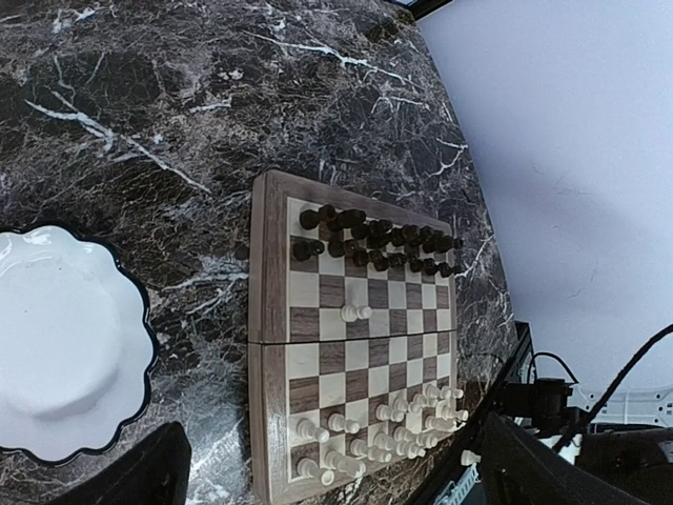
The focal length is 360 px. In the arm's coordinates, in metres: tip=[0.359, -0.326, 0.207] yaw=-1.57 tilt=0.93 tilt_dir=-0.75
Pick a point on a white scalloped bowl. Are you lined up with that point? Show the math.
White scalloped bowl: at (78, 349)
Where the gripper would land, going straight down: (157, 372)
Gap right in the image ≈ -0.059 m
Gap up in the image ≈ 0.015 m
Image right, in the arm's axes = (cos(yaw), sin(yaw)) = (cos(-1.57), sin(-1.57)) = (0.001, -1.000)
Image up, in the arm's axes = (-sin(yaw), cos(yaw)) = (1.000, 0.001)
Move = gap right × image right + gap up × image up = -0.059 × (0.001, -1.000) + 0.015 × (1.000, 0.001) = (0.015, 0.059) m
Target = tip + move = (0.359, -0.326) + (0.015, 0.059) = (0.374, -0.267) m
Length of the move = √(0.015² + 0.059²) = 0.061 m
Lined up (within 0.02 m)? 0.061 ≥ 0.02, so no
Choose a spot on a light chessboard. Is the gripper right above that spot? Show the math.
Light chessboard: at (319, 365)
Where the gripper would land, going straight down: (157, 372)
Gap right in the image ≈ 0.131 m
Gap up in the image ≈ 0.003 m
Image right, in the arm's axes = (cos(yaw), sin(yaw)) = (cos(-1.57), sin(-1.57)) = (0.001, -1.000)
Image up, in the arm's axes = (-sin(yaw), cos(yaw)) = (1.000, 0.001)
Move = gap right × image right + gap up × image up = 0.131 × (0.001, -1.000) + 0.003 × (1.000, 0.001) = (0.003, -0.131) m
Target = tip + move = (0.359, -0.326) + (0.003, -0.131) = (0.362, -0.457) m
Length of the move = √(0.003² + (-0.131)²) = 0.131 m
Lined up (within 0.02 m)? 0.131 ≥ 0.02, so no
